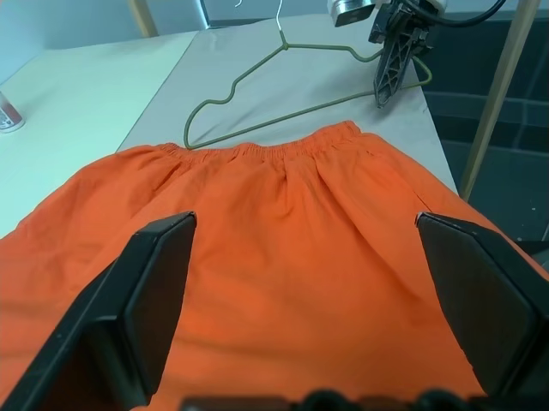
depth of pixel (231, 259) Maybe 26.2 cm.
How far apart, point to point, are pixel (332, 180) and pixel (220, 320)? Roughly 14.3 cm.
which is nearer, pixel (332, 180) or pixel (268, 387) Pixel (268, 387) is nearer.
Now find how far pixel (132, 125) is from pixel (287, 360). That's roughly 38.7 cm.
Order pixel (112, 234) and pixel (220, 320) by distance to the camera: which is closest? pixel (220, 320)
